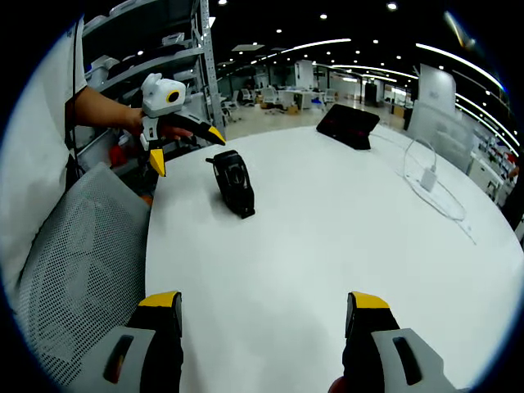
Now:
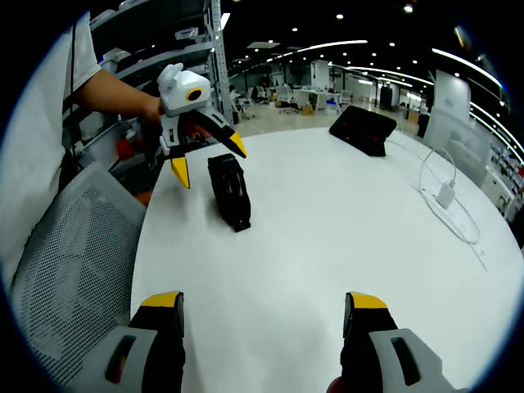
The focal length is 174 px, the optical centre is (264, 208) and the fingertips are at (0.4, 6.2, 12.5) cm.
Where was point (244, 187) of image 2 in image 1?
[248, 178]
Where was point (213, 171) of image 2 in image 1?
[217, 165]
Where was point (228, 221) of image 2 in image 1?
[233, 210]
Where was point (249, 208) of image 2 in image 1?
[252, 197]
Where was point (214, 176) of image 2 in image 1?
[220, 170]
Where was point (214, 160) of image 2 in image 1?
[218, 157]
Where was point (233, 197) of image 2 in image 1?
[238, 188]
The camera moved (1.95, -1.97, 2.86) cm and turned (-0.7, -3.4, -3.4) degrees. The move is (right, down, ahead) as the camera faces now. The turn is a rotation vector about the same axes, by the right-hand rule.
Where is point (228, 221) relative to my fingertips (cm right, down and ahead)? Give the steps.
Match in image 1: (233, 210)
Lens distortion: small
With the camera's turn undone = (233, 210) rotated by (0.7, 3.4, 3.4) degrees = (244, 206)
Shift in x = 244 - 228 = 16 px
Pixels from centre = 244 - 264 = -20 px
Depth = (focal length * move right - pixels from centre * move ahead) / shift = (174 * 1.95 - (-20) * 2.86) / 16 = (339.3 - (-57.2)) / 16 = 396.5 / 16 = 24.8 cm
Right of the camera ~ -5.3 cm
Down from the camera ~ 1.9 cm
From the fingertips = (right, down, depth) - fingertips = (-5.3, 1.9, 24.8) - (0.4, 6.2, 12.5) = (-5.7, -4.3, 12.3) cm
Between the fingers? no
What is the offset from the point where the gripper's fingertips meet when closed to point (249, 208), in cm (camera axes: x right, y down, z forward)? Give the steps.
Match in image 1: (252, 197)
Lens distortion: small
With the camera's turn undone = (252, 197) rotated by (0.7, 3.4, 3.4) degrees = (263, 195)
Shift in x = 263 - 249 = 14 px
Pixels from centre = 263 - 264 = -1 px
Depth = (focal length * move right - pixels from centre * move ahead) / shift = (174 * 1.95 - (-1) * 2.86) / 14 = (339.3 - (-2.86)) / 14 = 342.16 / 14 = 24.4 cm
Right of the camera = (x - centre x) * depth / focal length = (249 - 264) * 24.4 / 174 = -2.1 cm
Down from the camera = (y - centre y) * depth / focal length = (208 - 208) * 24.4 / 174 = 0.0 cm
From the fingertips = (right, down, depth) - fingertips = (-2.1, 0.0, 24.4) - (0.4, 6.2, 12.5) = (-2.5, -6.2, 11.9) cm
Between the fingers? no
